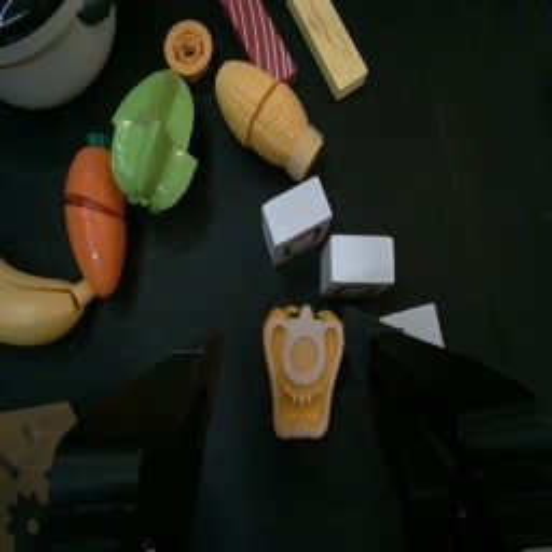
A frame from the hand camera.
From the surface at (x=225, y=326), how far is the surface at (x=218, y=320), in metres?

0.005 m

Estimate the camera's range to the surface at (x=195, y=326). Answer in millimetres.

195 mm

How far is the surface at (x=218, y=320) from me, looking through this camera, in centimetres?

19.6 cm

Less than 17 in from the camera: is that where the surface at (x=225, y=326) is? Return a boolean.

true

